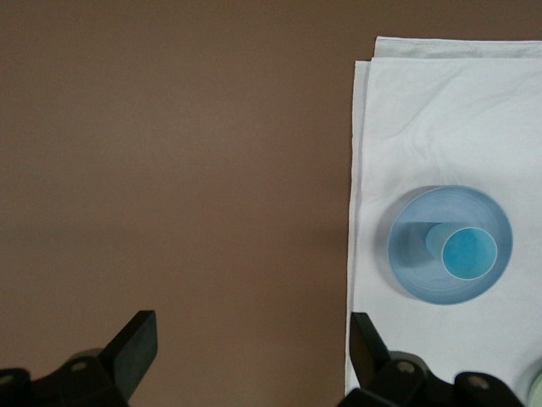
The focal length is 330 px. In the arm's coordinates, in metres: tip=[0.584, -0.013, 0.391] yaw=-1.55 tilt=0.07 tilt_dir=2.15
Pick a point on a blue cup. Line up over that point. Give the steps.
Blue cup: at (463, 248)
Going straight down, the gripper lands at: (280, 215)
Offset right in the image ≈ 0.277 m
Offset up in the image ≈ -0.047 m
Image right, in the arm's axes = (cos(yaw), sin(yaw)) = (cos(-1.55), sin(-1.55)) = (0.021, -1.000)
Image up, in the arm's axes = (-sin(yaw), cos(yaw)) = (1.000, 0.021)
Move = offset right · image right + offset up · image up = 0.277 · (0.021, -1.000) + (-0.047) · (1.000, 0.021) = (-0.041, -0.278) m
New position = tip + move = (0.584, -0.013) + (-0.041, -0.278) = (0.543, -0.291) m
Length of the move = √((-0.041)² + (-0.278)²) = 0.281 m
Lined up before moving (within 0.02 m)? 0.281 ≥ 0.02, so no
